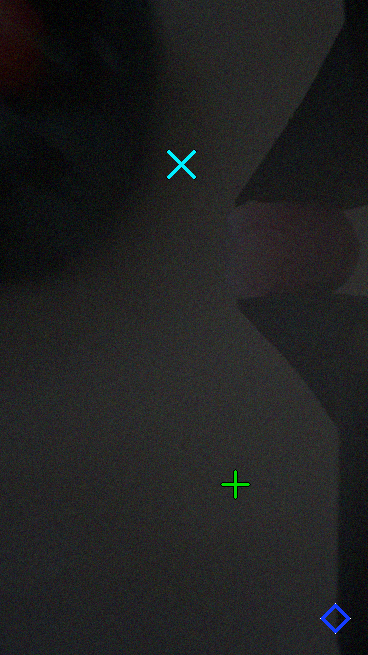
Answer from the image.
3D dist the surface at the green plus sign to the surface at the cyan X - 144 mm
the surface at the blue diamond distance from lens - 183 mm
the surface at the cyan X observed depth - 191 mm
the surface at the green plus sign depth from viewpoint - 191 mm
